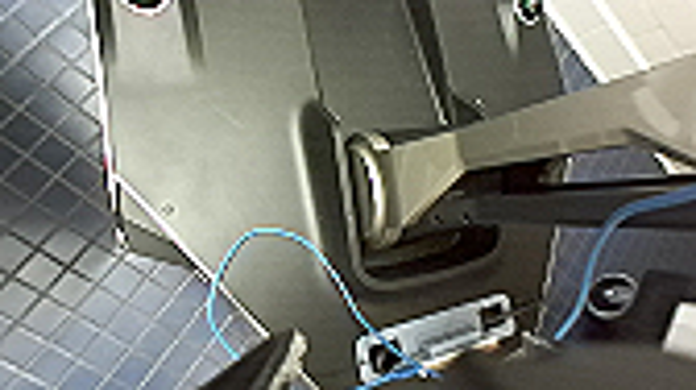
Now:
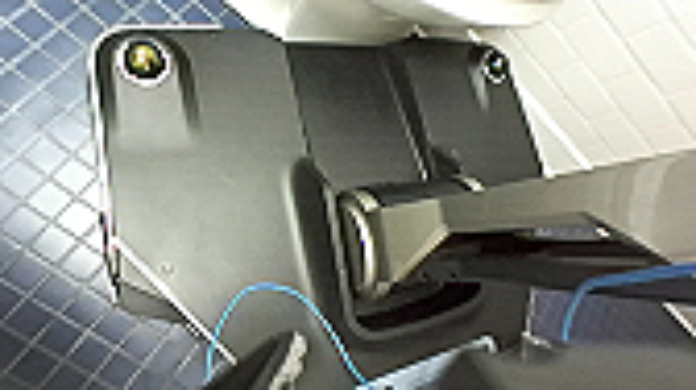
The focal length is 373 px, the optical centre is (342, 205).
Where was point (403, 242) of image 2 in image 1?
[415, 182]
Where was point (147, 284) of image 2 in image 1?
[148, 221]
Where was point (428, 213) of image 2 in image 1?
[443, 148]
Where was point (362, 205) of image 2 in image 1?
[372, 146]
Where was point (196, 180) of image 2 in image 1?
[199, 118]
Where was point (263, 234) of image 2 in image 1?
[268, 177]
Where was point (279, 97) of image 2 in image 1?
[289, 33]
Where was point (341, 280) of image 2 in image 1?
[350, 226]
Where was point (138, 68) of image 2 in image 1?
out of view
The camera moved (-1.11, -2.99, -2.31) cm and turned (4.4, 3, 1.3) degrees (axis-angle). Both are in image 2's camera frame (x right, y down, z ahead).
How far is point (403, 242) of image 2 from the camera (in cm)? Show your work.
Same point in image 1: (415, 182)
Lens distortion: small
With the camera's turn undone = (415, 182) rotated by (-4.4, -3, -1.3) degrees = (395, 209)
Disparity in y = 209 − 242 = -33 px
Pixels from centre = 209 − 205 = 4 px
Depth = (focal length × move down − pixels from centre × move ahead) / disparity = (373 × (-2.99) − 4 × (-2.31)) / (-33) = (-1115.27 − (-9.24)) / (-33) = -1106.03 / (-33) = 33.5 cm
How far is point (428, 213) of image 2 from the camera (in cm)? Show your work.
Same point in image 1: (443, 148)
Lens distortion: small
With the camera's turn undone = (443, 148) rotated by (-4.4, -3, -1.3) degrees = (421, 176)
Disparity in y = 176 − 213 = -37 px
Pixels from centre = 176 − 205 = -29 px
Depth = (focal length × move down − pixels from centre × move ahead) / disparity = (373 × (-2.99) − (-29) × (-2.31)) / (-37) = (-1115.27 − 66.99) / (-37) = -1182.26 / (-37) = 32.0 cm
